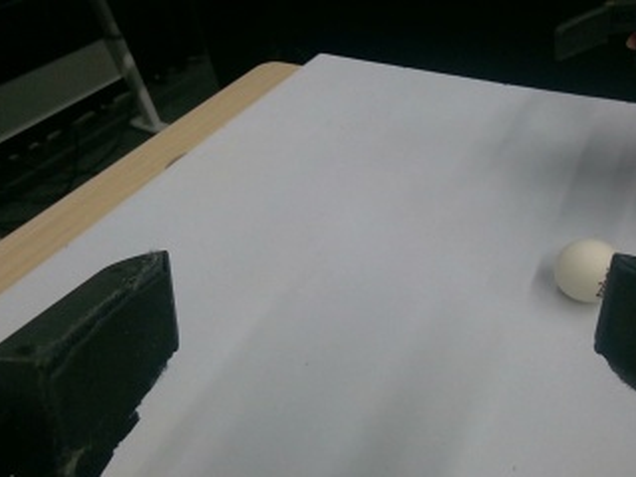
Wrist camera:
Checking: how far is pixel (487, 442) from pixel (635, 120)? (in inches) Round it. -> 14 inches.
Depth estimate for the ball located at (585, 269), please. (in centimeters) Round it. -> 25 centimeters.
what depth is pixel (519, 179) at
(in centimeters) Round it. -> 36 centimeters.
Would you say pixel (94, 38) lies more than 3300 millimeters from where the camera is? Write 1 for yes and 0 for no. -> 0
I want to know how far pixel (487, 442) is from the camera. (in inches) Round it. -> 9 inches.
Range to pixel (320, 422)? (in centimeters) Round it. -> 25 centimeters.
